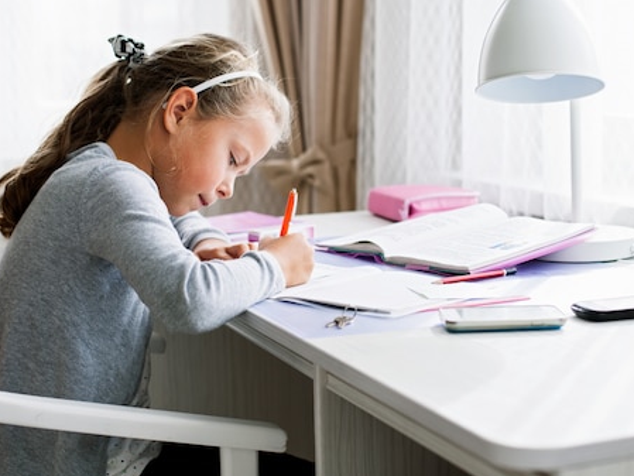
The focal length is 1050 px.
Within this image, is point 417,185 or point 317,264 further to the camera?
point 417,185

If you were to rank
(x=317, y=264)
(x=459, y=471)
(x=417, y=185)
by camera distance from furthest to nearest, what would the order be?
(x=417, y=185)
(x=317, y=264)
(x=459, y=471)

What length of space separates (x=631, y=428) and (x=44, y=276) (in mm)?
737

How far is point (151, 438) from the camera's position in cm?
108

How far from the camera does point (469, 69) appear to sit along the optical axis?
204cm

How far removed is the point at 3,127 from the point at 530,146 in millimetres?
1247

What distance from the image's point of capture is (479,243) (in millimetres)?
1496

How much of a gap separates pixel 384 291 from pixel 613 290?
283mm

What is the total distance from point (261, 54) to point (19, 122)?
591mm

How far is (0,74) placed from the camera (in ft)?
7.91

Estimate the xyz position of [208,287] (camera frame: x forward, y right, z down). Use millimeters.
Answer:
(1165, -121, 55)

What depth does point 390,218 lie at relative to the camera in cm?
192

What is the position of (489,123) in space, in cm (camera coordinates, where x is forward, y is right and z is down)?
(198, 33, -22)

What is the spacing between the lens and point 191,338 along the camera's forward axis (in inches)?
70.1

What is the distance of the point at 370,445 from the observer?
111 cm

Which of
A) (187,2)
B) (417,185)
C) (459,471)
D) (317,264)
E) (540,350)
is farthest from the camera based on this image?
(187,2)

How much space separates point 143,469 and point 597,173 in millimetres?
894

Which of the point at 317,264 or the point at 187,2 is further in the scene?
the point at 187,2

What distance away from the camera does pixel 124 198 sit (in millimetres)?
1201

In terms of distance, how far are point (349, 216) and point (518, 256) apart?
0.64m

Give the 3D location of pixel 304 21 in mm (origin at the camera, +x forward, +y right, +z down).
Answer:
(2469, -30, -510)

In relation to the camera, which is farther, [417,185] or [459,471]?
[417,185]

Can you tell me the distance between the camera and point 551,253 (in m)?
1.47
